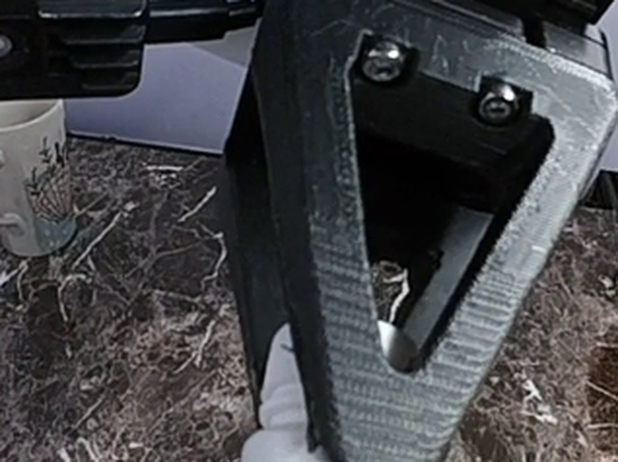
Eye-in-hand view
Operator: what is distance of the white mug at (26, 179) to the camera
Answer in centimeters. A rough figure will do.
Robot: 51 centimeters
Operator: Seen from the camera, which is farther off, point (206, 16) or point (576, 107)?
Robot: point (206, 16)
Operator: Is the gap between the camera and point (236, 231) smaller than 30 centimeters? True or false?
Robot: true
